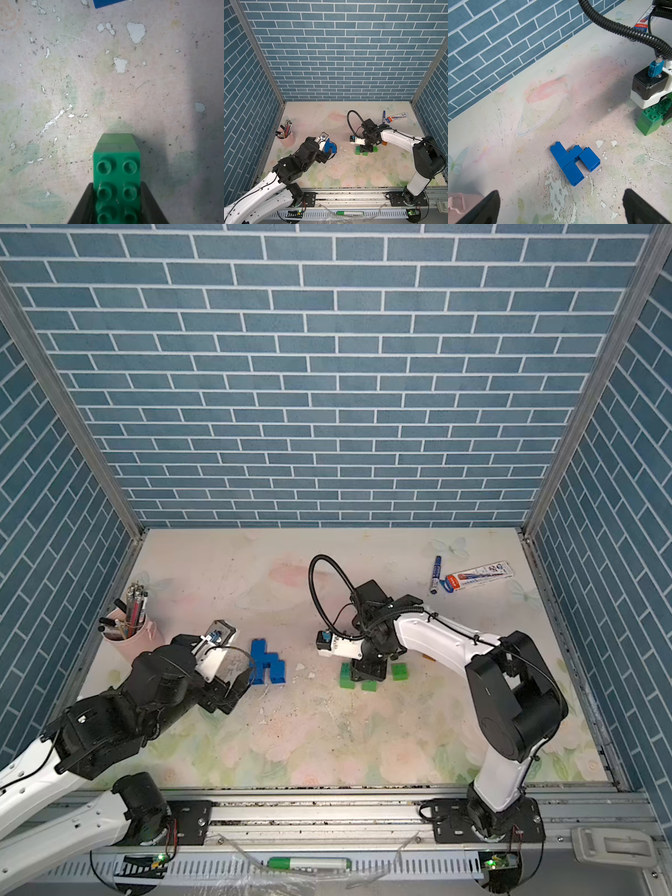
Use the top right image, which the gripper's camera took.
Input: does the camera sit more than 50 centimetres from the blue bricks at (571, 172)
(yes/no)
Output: No
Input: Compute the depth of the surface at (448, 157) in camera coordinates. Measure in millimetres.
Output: 440 millimetres
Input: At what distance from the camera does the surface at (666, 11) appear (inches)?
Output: 6.6 inches
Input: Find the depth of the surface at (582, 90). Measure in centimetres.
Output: 41.8 centimetres
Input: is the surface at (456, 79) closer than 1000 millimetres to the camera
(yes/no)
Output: Yes
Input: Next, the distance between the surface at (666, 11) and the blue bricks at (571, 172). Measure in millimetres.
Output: 288 millimetres
